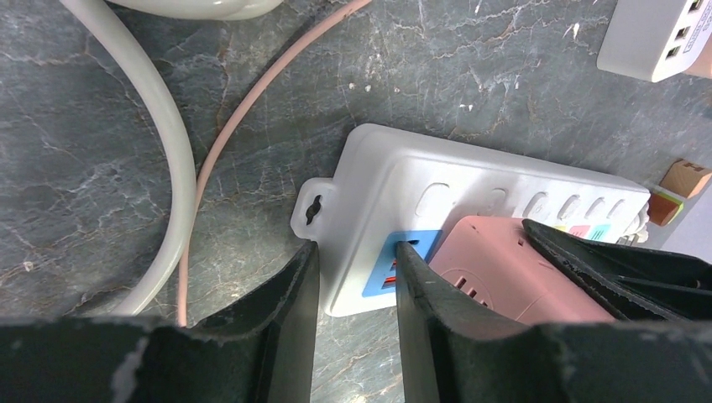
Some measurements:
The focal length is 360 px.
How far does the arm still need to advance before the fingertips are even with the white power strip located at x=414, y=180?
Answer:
0.011 m
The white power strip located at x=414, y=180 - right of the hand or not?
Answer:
Yes
